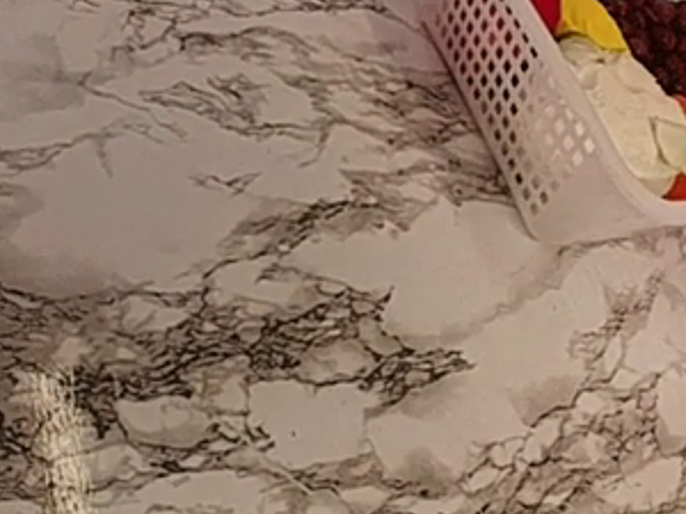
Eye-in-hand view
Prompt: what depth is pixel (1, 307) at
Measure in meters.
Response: 0.300 m

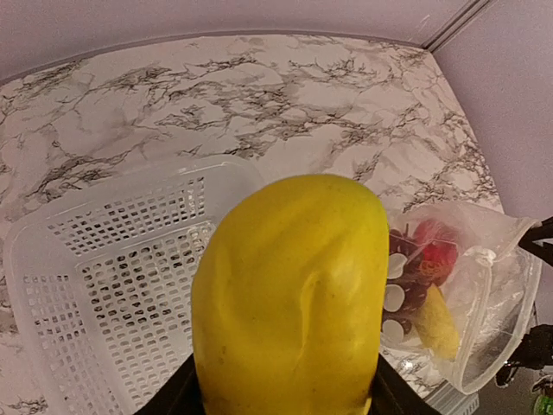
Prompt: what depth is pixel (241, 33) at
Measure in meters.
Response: 0.450 m

